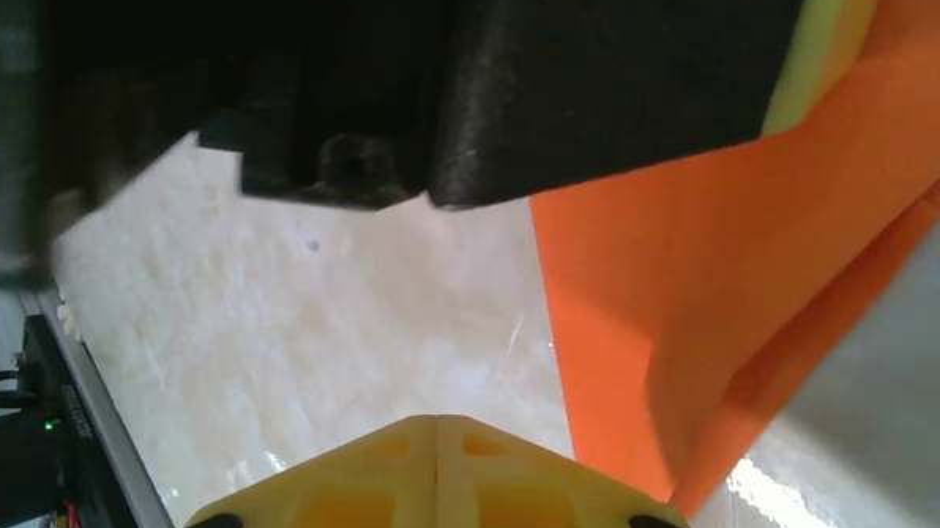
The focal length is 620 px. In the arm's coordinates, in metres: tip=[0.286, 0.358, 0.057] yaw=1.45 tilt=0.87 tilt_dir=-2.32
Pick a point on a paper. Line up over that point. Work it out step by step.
Paper: at (688, 301)
Where the gripper would land: (594, 388)
Error right in the picture ≈ 0.020 m
Error up in the picture ≈ 0.020 m
Picture right, in the arm's axes = (cos(yaw), sin(yaw)) = (cos(1.45), sin(1.45)) = (0.121, 0.993)
Picture up, in the arm's axes = (-sin(yaw), cos(yaw)) = (-0.993, 0.121)
Move = error right · picture right + error up · picture up = 0.020 · (0.121, 0.993) + 0.020 · (-0.993, 0.121) = (-0.017, 0.022) m
Target = tip + move = (0.286, 0.358) + (-0.017, 0.022) = (0.269, 0.380) m
Length of the move = √((-0.017)² + 0.022²) = 0.028 m
Already lined up (within 0.02 m)? 0.028 ≥ 0.02, so no
